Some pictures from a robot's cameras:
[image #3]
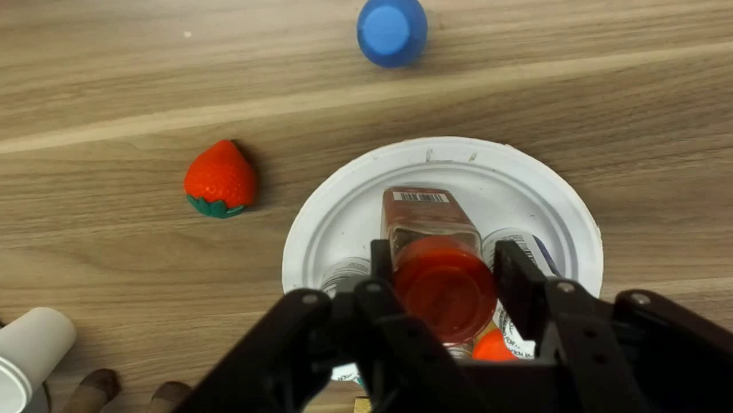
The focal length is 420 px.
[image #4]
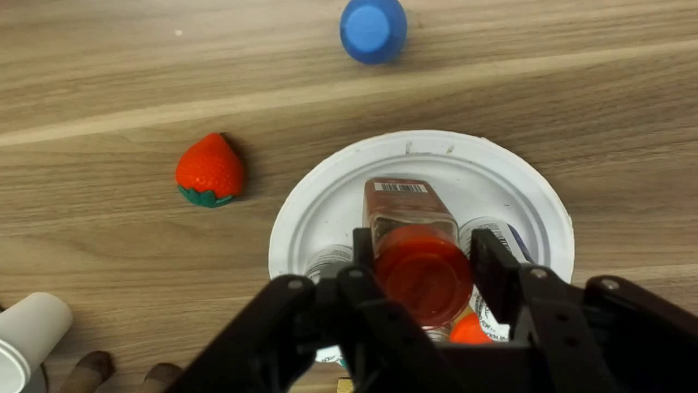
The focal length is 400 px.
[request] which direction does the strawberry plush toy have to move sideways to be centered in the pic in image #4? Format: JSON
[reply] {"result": "right"}
